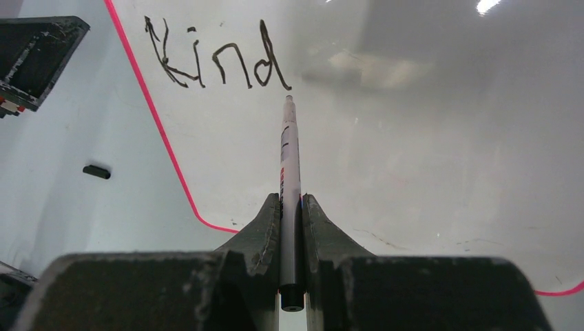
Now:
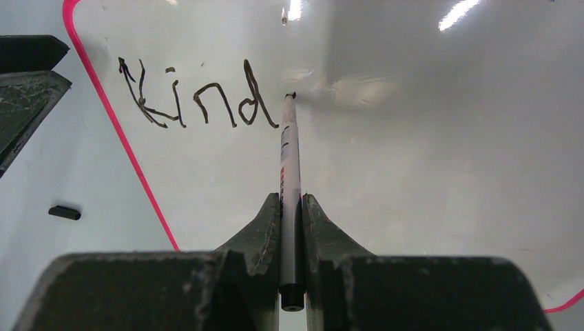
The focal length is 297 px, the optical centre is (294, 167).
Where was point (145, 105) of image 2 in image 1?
[168, 65]
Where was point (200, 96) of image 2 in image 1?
[218, 56]
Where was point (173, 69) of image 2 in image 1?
[194, 29]
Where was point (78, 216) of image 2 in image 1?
[108, 176]
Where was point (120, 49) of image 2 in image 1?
[146, 8]
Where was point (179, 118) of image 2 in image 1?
[199, 78]
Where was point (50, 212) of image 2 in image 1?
[84, 171]
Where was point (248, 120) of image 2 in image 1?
[263, 81]
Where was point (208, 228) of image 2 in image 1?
[223, 190]
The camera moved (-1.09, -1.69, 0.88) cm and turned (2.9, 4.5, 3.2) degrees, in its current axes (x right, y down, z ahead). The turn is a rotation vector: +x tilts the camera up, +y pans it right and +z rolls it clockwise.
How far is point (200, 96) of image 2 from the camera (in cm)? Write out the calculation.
Match in image 1: (218, 56)
Lens distortion: small
Without the rotation = (218, 56) rotated by (-2.9, -4.5, -3.2) degrees = (188, 75)
Shift in y = 75 - 96 = -21 px
Pixels from centre = 75 - 167 = -92 px
Depth = (focal length × move down - pixels from centre × move ahead) / shift = (297 × (-1.69) - (-92) × 0.88) / (-21) = (-501.93 - (-80.96)) / (-21) = -420.97 / (-21) = 20.0 cm
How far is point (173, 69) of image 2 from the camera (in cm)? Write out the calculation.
Match in image 1: (194, 29)
Lens distortion: small
Without the rotation = (194, 29) rotated by (-2.9, -4.5, -3.2) degrees = (162, 49)
Shift in y = 49 - 69 = -20 px
Pixels from centre = 49 - 167 = -118 px
Depth = (focal length × move down - pixels from centre × move ahead) / shift = (297 × (-1.69) - (-118) × 0.88) / (-20) = (-501.93 - (-103.84)) / (-20) = -398.09 / (-20) = 19.9 cm
